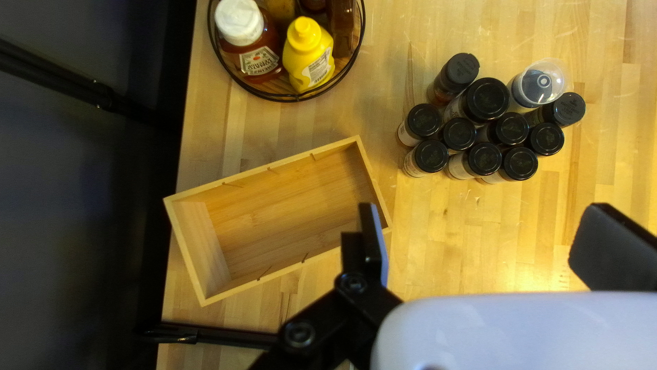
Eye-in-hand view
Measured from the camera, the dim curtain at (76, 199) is 57.3 centimetres away.
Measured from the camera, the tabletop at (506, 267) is 56.6 centimetres away.
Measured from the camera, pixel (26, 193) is 48.9 centimetres away.
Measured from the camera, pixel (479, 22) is 57.9 centimetres away.
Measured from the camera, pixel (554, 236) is 56.5 centimetres away.
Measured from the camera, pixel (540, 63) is 44.6 centimetres away.
